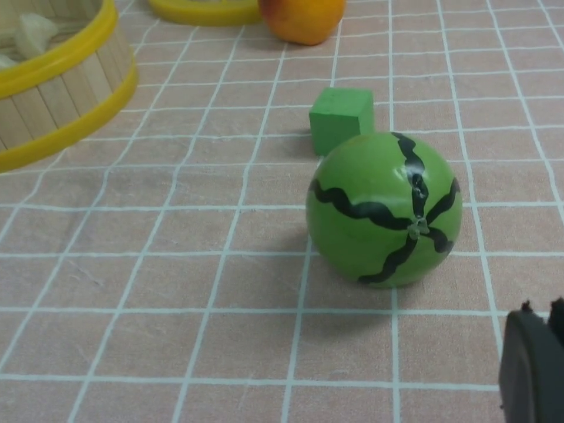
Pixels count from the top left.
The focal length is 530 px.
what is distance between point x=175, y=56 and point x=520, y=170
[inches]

About 12.8 in, straight-line.

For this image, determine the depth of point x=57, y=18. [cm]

Roughly 52.1 cm from the viewpoint.

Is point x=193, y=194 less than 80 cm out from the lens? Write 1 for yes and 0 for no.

1

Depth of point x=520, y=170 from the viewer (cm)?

Depth: 32.1 cm.

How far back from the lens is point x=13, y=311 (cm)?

Depth: 29.7 cm.

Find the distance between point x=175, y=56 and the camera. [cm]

Looks like 50.4 cm.

